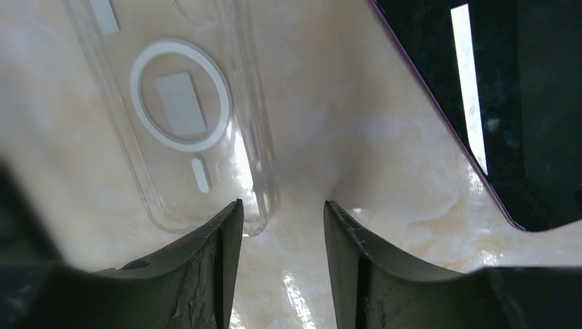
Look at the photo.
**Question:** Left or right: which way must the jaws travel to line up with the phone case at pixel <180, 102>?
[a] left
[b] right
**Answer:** a

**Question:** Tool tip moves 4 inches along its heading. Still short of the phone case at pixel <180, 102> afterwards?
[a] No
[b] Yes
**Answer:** a

